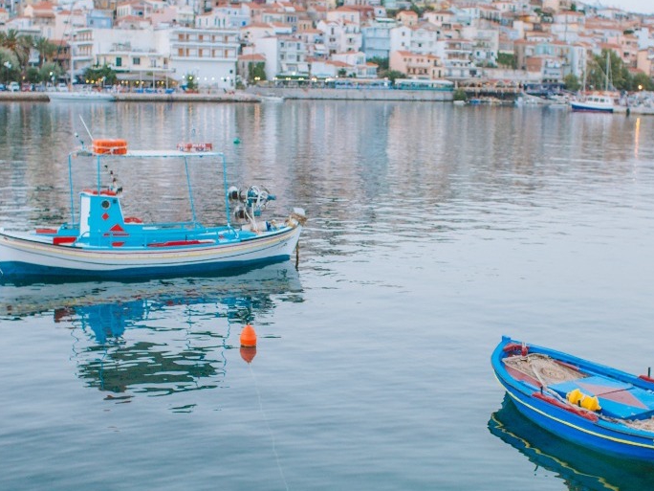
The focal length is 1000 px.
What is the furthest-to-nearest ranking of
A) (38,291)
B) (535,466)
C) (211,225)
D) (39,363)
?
(211,225) → (38,291) → (39,363) → (535,466)

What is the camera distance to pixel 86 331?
21611 millimetres

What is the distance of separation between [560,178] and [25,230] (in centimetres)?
3038

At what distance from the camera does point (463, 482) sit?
46.8 ft

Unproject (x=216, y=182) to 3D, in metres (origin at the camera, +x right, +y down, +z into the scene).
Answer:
(-5.26, -3.00, 47.49)

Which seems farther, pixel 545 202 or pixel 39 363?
pixel 545 202

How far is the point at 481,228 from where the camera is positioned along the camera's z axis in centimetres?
3548

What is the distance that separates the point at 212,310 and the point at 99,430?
8013 mm

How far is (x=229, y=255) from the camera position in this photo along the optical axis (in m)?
27.1

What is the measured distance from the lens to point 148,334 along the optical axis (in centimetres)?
2143

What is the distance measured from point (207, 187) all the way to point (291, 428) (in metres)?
30.6

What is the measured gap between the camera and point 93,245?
2596 cm

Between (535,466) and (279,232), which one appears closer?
(535,466)

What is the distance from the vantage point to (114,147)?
2685 cm

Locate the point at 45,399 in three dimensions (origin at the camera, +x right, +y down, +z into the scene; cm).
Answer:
(-487, 266, 1719)

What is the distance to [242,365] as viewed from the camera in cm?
1947

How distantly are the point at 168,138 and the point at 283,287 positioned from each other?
47.6 metres

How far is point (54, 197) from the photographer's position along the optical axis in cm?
4048

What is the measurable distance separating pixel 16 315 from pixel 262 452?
10.1 meters

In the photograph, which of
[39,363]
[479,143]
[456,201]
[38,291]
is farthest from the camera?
[479,143]

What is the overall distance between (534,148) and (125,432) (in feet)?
197

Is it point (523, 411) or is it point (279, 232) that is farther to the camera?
point (279, 232)

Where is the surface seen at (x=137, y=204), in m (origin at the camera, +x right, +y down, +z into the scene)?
(-7.61, -1.65, 39.98)
